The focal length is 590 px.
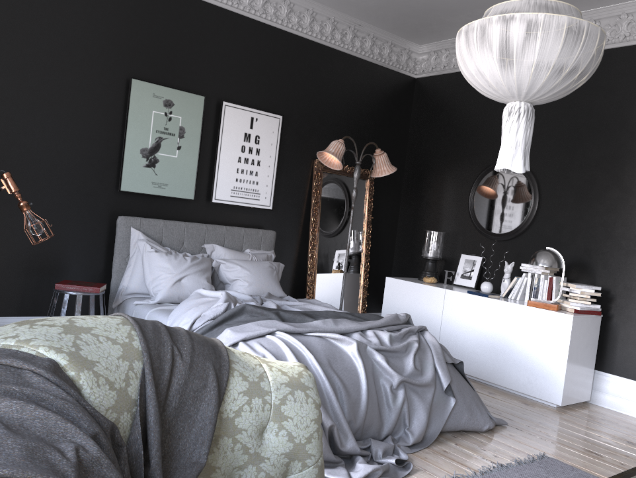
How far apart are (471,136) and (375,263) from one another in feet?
6.66

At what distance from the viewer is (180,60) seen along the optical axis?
5830 mm

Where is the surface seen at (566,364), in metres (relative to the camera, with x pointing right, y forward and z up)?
(2.27, 5.33, -1.14)

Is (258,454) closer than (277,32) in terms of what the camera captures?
Yes

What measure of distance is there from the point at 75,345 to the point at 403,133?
6.93 meters

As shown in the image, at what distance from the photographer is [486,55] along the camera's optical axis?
9.96 ft

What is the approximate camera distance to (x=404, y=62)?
7677 millimetres

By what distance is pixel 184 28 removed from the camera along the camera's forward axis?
583 cm

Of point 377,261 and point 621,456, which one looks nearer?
point 621,456

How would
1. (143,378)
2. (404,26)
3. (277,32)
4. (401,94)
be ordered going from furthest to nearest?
1. (401,94)
2. (404,26)
3. (277,32)
4. (143,378)

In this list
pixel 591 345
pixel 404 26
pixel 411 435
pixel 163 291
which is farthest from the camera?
pixel 404 26

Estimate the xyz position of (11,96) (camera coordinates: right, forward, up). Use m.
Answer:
(-2.57, 4.94, 1.19)

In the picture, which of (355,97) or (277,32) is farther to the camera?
(355,97)

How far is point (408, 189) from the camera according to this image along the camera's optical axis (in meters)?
7.88

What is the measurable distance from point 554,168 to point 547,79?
353cm

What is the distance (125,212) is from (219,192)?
101 centimetres

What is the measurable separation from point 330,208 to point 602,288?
310 centimetres

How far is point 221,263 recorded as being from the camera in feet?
18.9

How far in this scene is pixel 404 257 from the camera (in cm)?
785

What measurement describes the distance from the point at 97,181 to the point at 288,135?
7.31ft

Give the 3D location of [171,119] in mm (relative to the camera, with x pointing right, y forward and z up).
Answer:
(-1439, 5779, 1173)

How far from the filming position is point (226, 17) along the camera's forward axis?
6.10 m

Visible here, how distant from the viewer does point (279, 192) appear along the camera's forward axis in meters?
6.72
